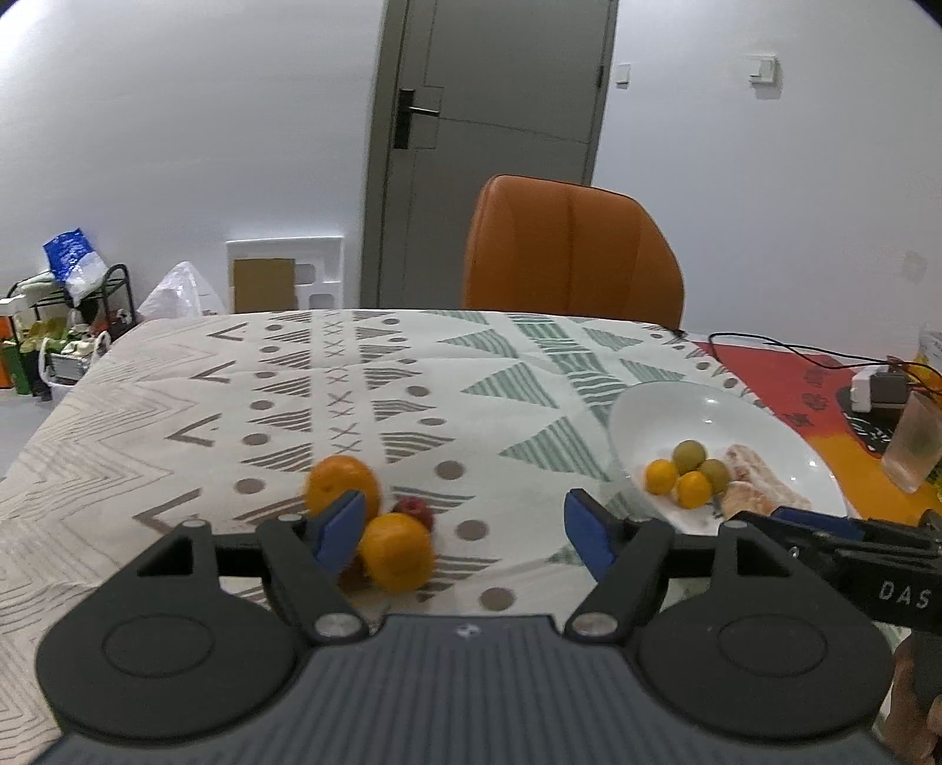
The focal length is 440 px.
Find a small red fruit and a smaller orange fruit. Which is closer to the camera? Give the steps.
Small red fruit: pixel (423, 508), depth ≈ 23.1 cm
Smaller orange fruit: pixel (695, 489), depth ≈ 25.9 cm
Depths: 23.1 < 25.9
Closer: small red fruit
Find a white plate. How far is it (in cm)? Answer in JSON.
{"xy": [655, 415], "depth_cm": 32.9}
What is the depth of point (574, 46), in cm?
129.6
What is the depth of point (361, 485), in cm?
22.0
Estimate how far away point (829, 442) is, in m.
0.387
